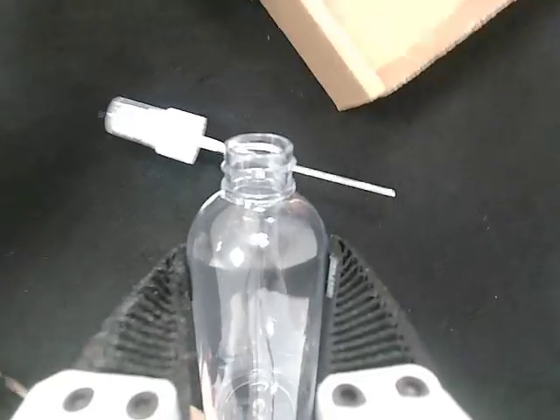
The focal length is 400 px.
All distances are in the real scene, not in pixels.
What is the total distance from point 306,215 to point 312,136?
0.290 ft

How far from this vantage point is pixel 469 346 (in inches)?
8.79

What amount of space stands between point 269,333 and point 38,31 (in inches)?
6.80

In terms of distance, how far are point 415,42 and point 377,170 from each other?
0.066 m

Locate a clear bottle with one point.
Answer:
[257,297]

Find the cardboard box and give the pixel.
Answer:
[367, 52]

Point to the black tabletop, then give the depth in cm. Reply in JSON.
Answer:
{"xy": [70, 200], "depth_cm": 19.6}

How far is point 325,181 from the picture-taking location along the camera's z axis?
0.205 m

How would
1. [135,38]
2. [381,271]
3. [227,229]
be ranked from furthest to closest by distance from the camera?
[381,271] > [135,38] > [227,229]

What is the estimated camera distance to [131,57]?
7.45 inches

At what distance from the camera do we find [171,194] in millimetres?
199

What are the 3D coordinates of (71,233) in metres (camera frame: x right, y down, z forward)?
(-0.101, 0.014, 0.198)

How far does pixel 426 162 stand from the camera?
207 mm

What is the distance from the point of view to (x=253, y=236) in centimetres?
11.6

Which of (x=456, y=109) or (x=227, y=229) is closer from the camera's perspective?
(x=227, y=229)

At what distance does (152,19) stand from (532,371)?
0.913 ft

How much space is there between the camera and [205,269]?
11.6 cm

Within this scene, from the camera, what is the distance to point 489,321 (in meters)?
0.222

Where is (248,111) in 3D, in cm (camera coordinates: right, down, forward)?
(-1.3, -4.7, 19.7)

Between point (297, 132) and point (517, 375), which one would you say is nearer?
point (297, 132)
